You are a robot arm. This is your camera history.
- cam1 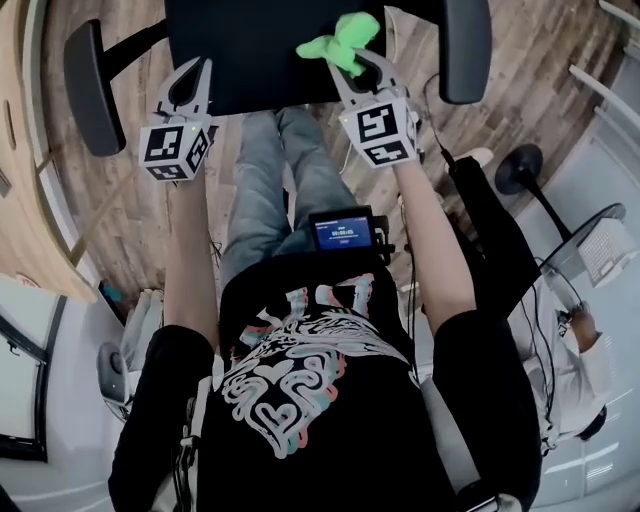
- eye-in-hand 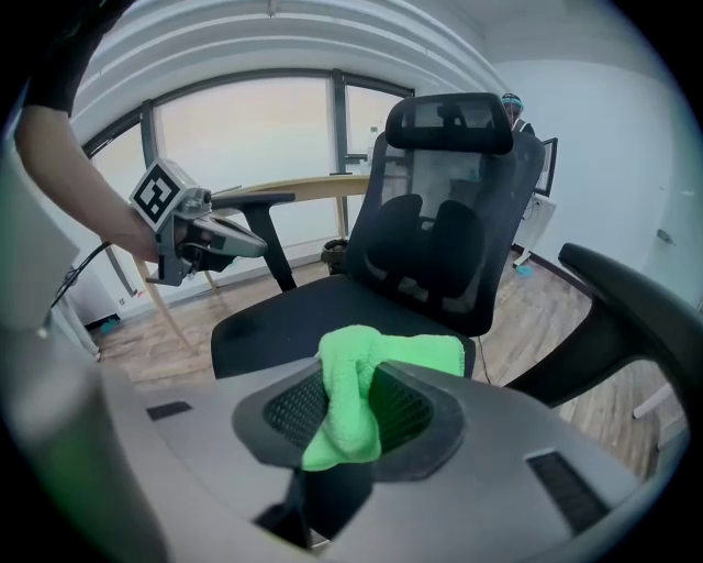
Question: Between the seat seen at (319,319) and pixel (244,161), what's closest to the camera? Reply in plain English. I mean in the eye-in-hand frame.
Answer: I'd say the seat seen at (319,319).

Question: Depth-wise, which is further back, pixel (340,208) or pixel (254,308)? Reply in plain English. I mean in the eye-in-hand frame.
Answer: Pixel (340,208), I'd say.

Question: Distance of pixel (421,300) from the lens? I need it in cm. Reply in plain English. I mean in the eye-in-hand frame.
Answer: I'd estimate 42.7 cm.

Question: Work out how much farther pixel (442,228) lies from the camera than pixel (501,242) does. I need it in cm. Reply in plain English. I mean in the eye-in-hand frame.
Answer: 9.8 cm, approximately.

